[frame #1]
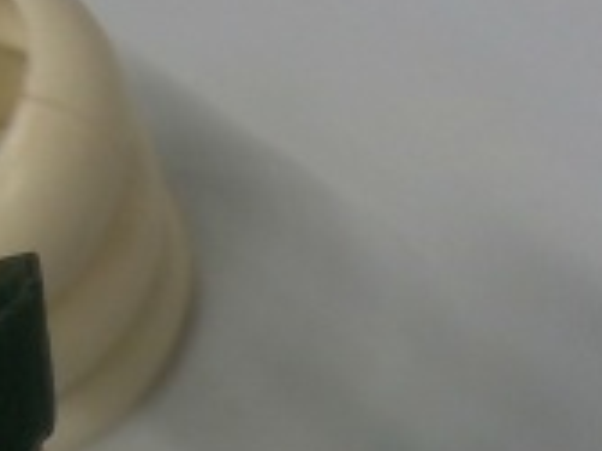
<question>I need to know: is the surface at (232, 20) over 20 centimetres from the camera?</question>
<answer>yes</answer>
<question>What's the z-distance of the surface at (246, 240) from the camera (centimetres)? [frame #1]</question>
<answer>23.9 centimetres</answer>
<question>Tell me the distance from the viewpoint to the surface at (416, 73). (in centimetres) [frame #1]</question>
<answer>26.5 centimetres</answer>
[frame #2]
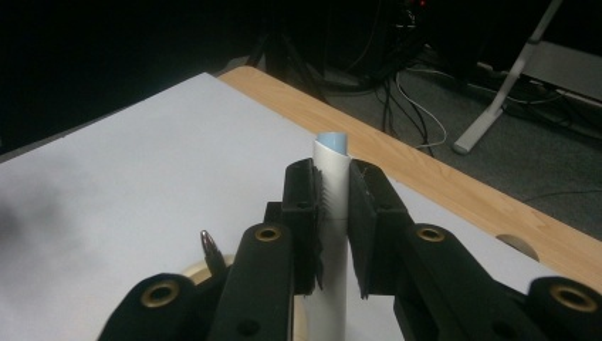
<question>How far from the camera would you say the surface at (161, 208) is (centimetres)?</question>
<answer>36.0 centimetres</answer>
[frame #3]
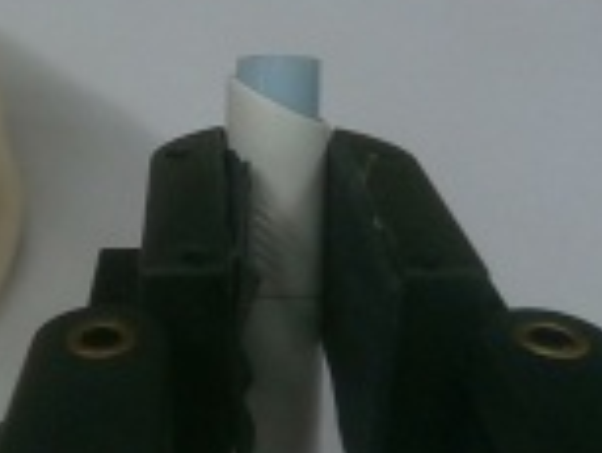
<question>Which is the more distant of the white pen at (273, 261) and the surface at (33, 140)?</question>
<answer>the surface at (33, 140)</answer>
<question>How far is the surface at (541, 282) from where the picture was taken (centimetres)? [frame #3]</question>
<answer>26.2 centimetres</answer>
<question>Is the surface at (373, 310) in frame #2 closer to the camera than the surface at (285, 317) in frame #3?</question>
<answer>no</answer>
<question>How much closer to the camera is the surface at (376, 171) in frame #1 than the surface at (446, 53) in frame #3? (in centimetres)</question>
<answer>5.3 centimetres</answer>
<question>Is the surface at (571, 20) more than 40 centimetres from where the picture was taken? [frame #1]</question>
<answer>no</answer>
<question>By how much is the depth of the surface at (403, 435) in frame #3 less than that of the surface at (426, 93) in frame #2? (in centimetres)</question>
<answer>159.5 centimetres</answer>
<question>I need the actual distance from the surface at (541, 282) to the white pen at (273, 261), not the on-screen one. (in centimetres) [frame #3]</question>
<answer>18.6 centimetres</answer>
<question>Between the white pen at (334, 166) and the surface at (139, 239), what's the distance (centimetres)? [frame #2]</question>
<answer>31.1 centimetres</answer>
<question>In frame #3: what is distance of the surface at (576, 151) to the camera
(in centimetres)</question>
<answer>28.7 centimetres</answer>
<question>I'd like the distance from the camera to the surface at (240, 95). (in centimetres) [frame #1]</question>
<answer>26.6 centimetres</answer>
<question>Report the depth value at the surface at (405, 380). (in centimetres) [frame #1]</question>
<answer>21.4 centimetres</answer>
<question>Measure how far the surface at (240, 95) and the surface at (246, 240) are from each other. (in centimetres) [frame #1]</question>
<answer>5.5 centimetres</answer>
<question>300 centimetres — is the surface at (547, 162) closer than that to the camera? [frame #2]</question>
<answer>yes</answer>
